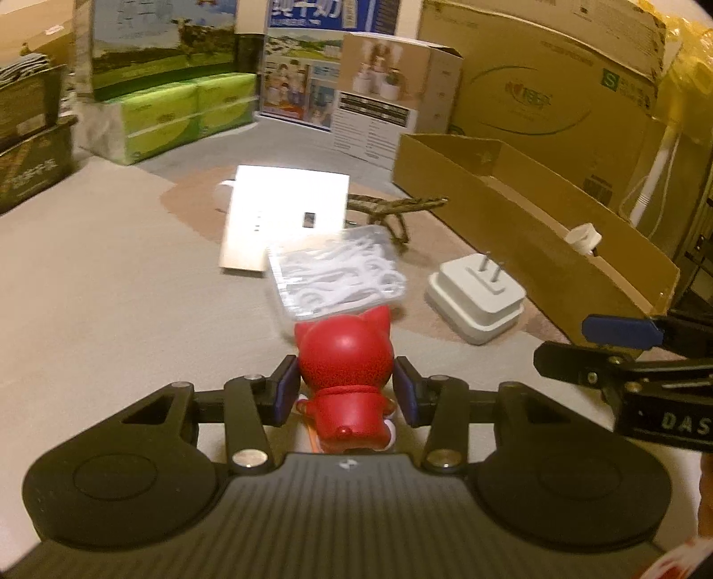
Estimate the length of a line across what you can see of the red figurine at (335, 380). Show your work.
Actual size ≈ 3.6 cm
Endpoints: (305, 382), (389, 377)
Size in pixels = √((389 − 305)² + (382 − 377)²) = 84 px
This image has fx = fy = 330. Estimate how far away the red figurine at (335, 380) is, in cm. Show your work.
Distance from the camera = focal length × actual size ÷ size in pixels = 330 × 3.6 ÷ 84 = 14.1 cm
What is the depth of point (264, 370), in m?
0.18
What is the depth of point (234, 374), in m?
0.17
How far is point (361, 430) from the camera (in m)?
0.12
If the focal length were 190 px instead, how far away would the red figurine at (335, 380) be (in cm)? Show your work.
Distance from the camera = focal length × actual size ÷ size in pixels = 190 × 3.6 ÷ 84 = 8.1 cm
